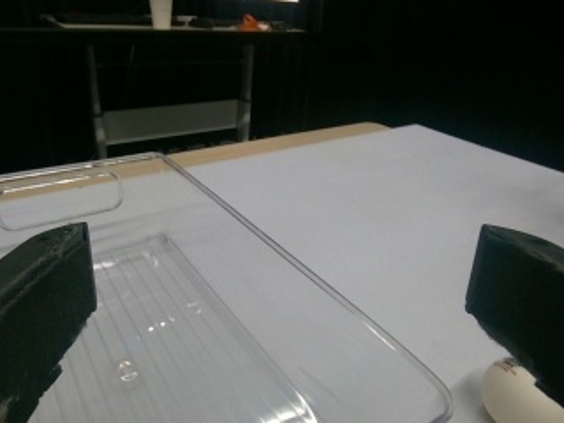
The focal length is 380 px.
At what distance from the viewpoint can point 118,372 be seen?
0.21 meters

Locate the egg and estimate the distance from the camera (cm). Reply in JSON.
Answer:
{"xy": [520, 397], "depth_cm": 19.6}

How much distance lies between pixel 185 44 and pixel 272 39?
1.245 ft

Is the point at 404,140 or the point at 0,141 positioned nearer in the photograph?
the point at 404,140

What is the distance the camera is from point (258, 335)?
0.25m

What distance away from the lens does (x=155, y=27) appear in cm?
129.0

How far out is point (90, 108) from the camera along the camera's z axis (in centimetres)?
150.2

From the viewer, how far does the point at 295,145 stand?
24.25 inches

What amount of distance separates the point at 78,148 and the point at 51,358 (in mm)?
1735

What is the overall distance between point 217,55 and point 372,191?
1593mm

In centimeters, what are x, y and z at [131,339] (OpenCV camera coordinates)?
(-9.4, 8.0, 23.0)

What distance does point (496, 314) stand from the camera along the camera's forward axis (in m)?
0.09

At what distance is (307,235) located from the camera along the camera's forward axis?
361 mm

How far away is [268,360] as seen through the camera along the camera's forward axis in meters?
0.23

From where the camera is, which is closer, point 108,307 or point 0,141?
point 108,307

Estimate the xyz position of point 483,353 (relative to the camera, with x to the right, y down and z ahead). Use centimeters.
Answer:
(13.2, 9.3, 26.3)

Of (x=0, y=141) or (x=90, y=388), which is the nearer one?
(x=90, y=388)

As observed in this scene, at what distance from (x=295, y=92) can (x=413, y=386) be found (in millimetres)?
1943
